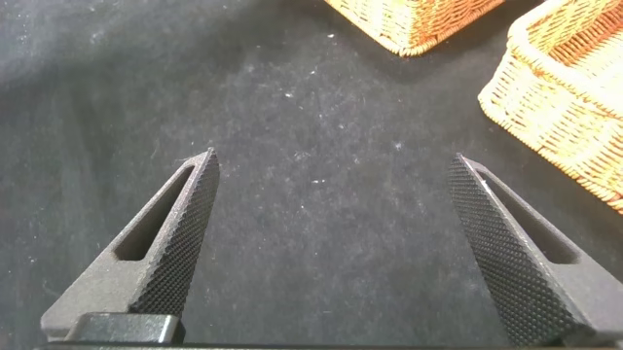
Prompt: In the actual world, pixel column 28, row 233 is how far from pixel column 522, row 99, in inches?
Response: 16.4 in or so.

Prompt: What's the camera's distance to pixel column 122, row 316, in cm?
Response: Roughly 6.6 cm.

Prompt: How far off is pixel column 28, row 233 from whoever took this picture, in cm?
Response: 27.1 cm, roughly.

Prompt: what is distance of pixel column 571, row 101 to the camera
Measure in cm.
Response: The camera is 20.0 cm from pixel column 571, row 101.

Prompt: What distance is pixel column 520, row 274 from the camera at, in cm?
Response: Somewhere near 8.3 cm.

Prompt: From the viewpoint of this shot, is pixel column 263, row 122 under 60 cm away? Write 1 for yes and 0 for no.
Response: 1

